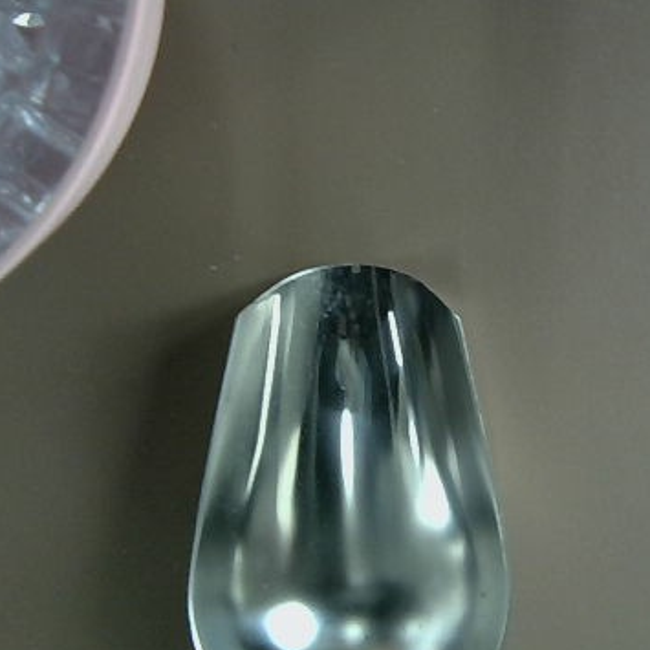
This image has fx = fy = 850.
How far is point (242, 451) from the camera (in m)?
0.267
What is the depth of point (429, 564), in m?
0.274
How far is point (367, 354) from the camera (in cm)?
27.1
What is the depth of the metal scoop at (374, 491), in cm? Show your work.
Physical size: about 9.3 cm
Opposite edges: (202, 491), (493, 491)
Size in pixels = 493 - 202 = 291 px
Depth = focal length * physical size / size in pixels = 850 * 9.3 / 291 = 27.2 cm
